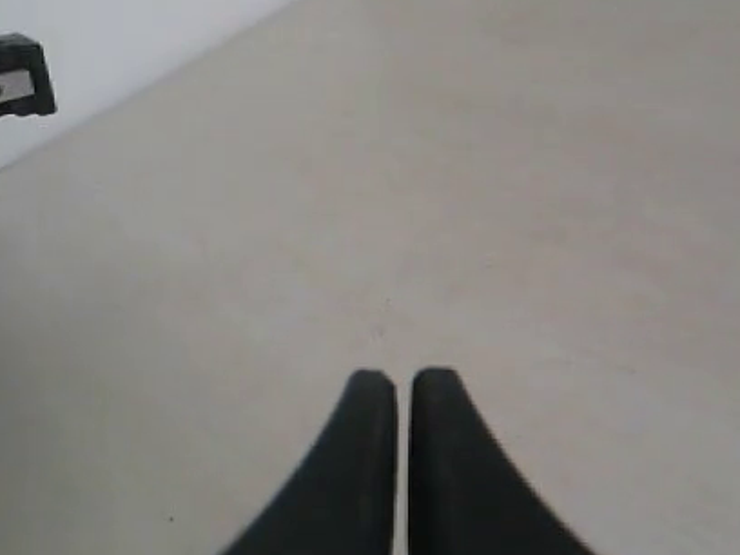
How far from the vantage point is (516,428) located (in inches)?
14.21

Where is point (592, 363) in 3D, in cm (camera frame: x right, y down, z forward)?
(9.2, 3.6, 37.4)

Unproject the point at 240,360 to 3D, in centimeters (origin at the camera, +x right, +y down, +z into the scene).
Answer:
(-6.7, 4.2, 47.3)

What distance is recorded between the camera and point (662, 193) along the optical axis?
45.3 cm

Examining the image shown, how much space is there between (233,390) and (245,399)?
1.2 cm

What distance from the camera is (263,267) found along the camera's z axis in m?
0.54

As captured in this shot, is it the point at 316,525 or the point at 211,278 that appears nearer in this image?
the point at 316,525

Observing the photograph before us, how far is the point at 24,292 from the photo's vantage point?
0.64 m

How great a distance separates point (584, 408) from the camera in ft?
1.16

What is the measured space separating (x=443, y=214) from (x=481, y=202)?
23 millimetres

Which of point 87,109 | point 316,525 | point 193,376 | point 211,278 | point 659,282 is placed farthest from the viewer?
point 87,109

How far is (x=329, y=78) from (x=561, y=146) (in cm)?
30.3

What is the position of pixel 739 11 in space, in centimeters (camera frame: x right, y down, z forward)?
(25.3, -18.2, 59.2)

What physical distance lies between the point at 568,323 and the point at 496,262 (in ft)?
0.23

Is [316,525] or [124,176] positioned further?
[124,176]

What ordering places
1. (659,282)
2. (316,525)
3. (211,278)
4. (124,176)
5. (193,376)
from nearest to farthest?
(316,525), (659,282), (193,376), (211,278), (124,176)

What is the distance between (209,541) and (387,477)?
0.30 m

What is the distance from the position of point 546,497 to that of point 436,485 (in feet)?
0.83

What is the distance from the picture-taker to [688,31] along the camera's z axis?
59.4 centimetres

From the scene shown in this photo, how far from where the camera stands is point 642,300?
393mm

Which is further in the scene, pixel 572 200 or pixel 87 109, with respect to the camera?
pixel 87 109

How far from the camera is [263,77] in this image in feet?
2.77

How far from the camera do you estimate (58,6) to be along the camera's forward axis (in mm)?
830
